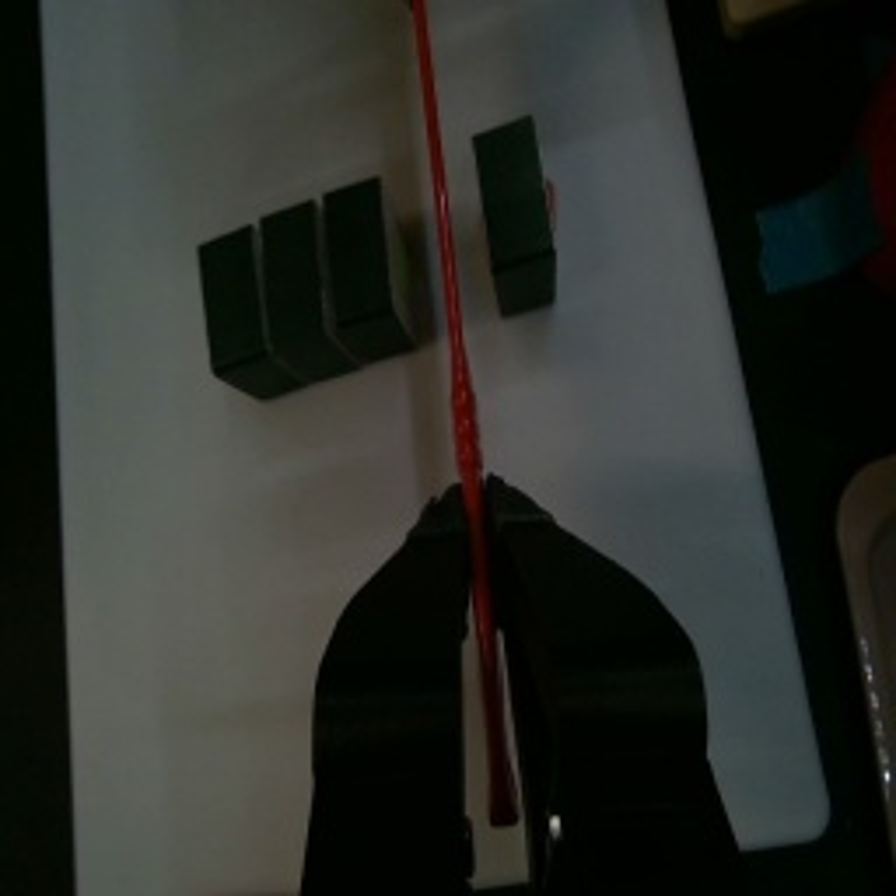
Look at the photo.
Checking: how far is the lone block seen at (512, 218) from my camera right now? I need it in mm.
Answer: 167 mm
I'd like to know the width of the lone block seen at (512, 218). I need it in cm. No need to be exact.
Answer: 2 cm
